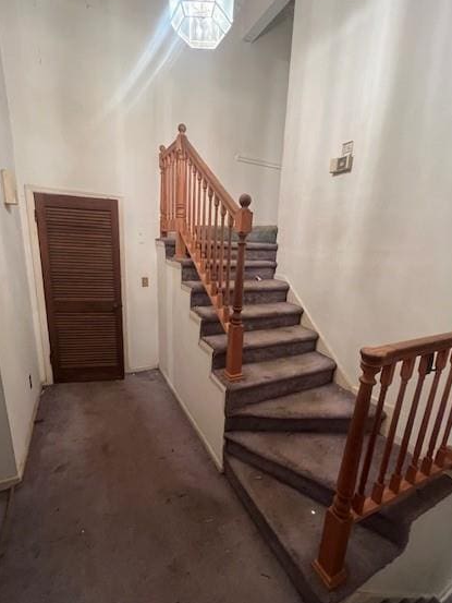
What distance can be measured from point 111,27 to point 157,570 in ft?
13.5

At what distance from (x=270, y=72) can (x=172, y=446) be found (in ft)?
13.9

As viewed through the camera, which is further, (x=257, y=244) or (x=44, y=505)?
(x=257, y=244)

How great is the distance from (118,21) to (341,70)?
2087mm

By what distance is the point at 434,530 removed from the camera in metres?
1.65

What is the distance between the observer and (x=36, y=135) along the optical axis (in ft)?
8.68

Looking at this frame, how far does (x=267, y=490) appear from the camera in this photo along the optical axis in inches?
68.6

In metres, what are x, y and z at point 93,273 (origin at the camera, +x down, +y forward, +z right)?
(-0.28, 3.00, -1.35)

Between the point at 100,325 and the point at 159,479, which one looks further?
the point at 100,325

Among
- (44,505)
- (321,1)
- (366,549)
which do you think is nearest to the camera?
(366,549)

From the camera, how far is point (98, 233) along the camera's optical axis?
2965mm

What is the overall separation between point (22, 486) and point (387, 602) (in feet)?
7.41

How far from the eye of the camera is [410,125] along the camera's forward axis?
1836 millimetres

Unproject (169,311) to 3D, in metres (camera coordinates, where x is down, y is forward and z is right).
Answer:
(0.11, 3.03, -0.58)

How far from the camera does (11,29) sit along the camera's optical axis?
8.05 feet

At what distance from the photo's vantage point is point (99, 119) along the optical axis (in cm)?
286

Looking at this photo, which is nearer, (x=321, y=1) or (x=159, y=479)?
(x=159, y=479)

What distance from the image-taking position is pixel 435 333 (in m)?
1.74

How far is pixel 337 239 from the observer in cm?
239

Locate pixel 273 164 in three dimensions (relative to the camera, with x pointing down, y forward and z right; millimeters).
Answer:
(-1768, 3919, 619)

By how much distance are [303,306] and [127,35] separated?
302 cm

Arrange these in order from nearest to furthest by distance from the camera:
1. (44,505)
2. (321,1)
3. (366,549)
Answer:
(366,549)
(44,505)
(321,1)

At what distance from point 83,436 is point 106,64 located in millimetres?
3307
